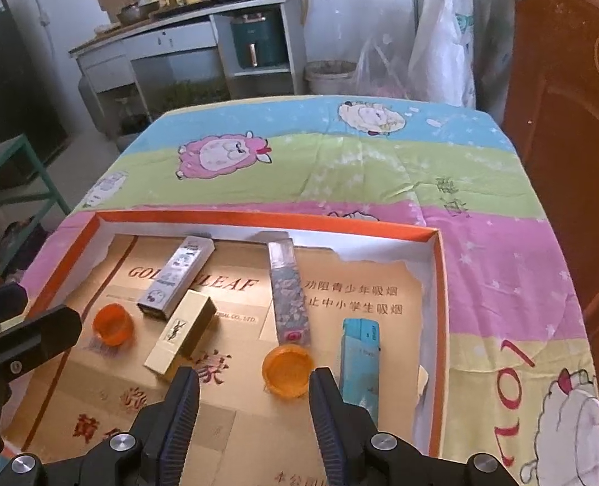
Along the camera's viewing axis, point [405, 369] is 0.19 meters out.
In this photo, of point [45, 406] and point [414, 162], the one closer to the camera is point [45, 406].
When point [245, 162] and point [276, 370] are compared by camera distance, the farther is point [245, 162].
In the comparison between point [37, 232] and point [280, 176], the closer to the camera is point [280, 176].
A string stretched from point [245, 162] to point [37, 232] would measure 1.57 meters.
